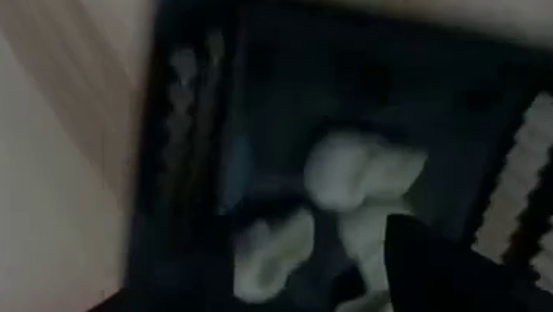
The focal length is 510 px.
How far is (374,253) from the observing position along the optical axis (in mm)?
161

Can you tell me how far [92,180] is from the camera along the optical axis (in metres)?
0.171

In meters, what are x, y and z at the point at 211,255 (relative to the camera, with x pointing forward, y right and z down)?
(0.084, -0.011, 0.016)

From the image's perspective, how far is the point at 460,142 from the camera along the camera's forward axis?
0.153 m

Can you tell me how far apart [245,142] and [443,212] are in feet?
0.218

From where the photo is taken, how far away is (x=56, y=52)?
0.154m

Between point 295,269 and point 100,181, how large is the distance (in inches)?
2.85

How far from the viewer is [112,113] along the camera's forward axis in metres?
0.162

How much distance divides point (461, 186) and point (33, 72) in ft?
0.454

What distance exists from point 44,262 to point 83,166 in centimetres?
4.4

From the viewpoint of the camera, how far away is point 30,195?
17.4cm

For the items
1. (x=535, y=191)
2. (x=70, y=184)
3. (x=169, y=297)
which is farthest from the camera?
(x=70, y=184)

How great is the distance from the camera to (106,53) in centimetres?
15.5

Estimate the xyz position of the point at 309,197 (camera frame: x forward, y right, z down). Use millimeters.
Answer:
(157, 10, 13)

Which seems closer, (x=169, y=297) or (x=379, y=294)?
(x=169, y=297)

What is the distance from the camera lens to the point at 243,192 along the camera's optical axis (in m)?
0.156

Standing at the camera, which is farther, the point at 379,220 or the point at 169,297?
the point at 379,220

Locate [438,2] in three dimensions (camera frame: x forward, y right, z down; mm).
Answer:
(149, 47, -45)

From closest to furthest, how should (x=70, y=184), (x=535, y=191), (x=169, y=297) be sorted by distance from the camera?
(x=169, y=297)
(x=535, y=191)
(x=70, y=184)

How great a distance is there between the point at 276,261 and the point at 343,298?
0.038 meters

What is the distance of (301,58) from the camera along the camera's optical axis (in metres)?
0.140

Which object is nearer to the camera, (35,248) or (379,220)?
(379,220)

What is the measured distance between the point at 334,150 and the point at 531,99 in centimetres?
5.8
